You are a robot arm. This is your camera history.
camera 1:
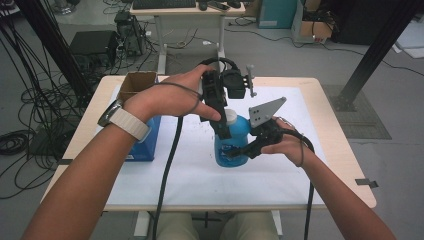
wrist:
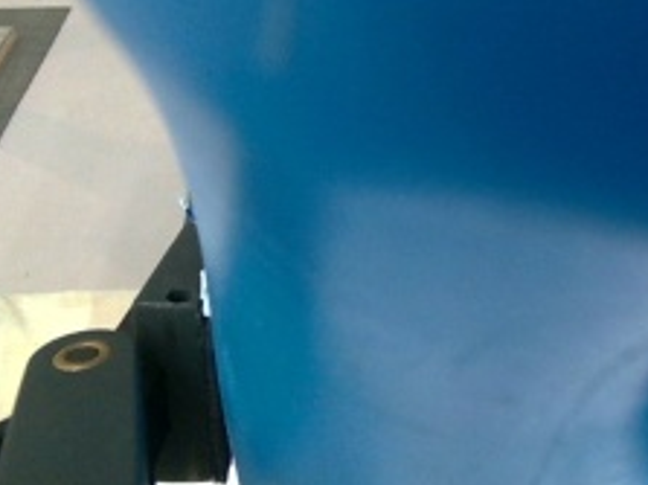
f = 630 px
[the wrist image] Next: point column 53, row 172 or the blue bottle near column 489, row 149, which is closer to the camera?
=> The blue bottle near column 489, row 149
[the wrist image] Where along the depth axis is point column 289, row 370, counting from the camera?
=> 6.6 centimeters
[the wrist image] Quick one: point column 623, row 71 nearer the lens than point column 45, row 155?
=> Yes
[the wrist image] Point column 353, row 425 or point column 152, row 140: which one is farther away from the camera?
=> Point column 152, row 140
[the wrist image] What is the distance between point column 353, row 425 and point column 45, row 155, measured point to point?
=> 157.0 centimeters
